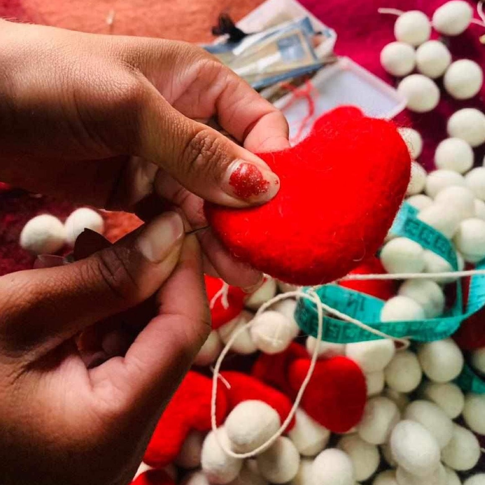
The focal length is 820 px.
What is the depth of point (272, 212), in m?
0.27
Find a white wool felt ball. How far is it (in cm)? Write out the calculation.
Position in the image: (414, 448)
Endpoints: (397, 423), (429, 472)
Apparent span = √((429 − 397)² + (472 − 423)²) = 59 px
True span ≈ 2.3 cm
Depth = focal length × true span ÷ apparent span = 820 × 2.3 ÷ 59 = 32.0 cm
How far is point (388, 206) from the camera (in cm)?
26.6
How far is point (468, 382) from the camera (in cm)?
35.6
